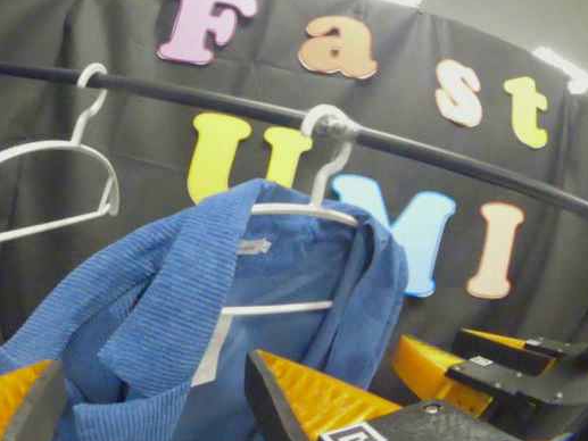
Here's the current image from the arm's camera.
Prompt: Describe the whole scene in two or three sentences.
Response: A dark rail runs across the view, holding an empty white hanger on the left and another white hanger with a blue garment on it. Behind it is a black cloth backdrop with large colorful letters spelling "Fast UMI". Orange and black gripper fingers are visible along the bottom of the view.

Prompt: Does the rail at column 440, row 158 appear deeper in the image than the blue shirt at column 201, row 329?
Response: Yes

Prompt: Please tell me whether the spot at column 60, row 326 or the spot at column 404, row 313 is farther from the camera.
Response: spot at column 404, row 313

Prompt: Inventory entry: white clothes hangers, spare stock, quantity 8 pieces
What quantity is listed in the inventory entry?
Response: 8 pieces

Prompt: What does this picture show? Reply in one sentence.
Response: A blue ribbed garment hangs on a white hanger from a dark rail, with colorful letters on a black backdrop behind it and orange and black gripper parts in front.

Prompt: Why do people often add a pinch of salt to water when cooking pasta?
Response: Salt seasons the pasta as it cooks and gives it more flavor.

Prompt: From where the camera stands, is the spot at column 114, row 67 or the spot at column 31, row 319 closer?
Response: spot at column 31, row 319

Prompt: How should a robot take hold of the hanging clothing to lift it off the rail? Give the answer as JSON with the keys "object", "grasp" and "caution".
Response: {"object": "blue garment on a white hanger", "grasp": "grip the hanger just below its hook and lift until the hook clears the rail", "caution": "avoid pulling on the fabric, which could slip off the hanger"}

